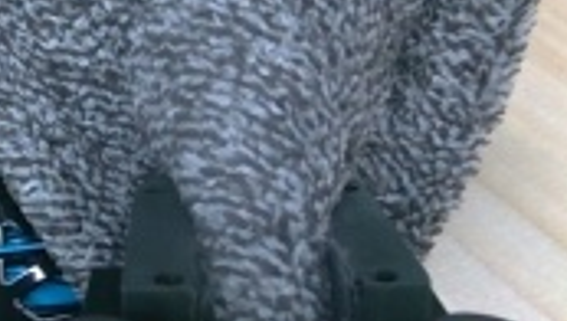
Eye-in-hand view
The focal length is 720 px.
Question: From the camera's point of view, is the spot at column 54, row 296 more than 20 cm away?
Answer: No

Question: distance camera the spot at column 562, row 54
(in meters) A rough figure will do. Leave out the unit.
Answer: 0.18

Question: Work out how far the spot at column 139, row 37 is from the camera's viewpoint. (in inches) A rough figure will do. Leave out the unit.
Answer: 3

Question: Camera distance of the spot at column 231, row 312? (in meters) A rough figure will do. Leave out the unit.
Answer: 0.08

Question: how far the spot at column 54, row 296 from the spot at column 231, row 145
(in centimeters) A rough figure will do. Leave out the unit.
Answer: 5

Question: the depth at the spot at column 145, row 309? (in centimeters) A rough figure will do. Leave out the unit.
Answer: 7

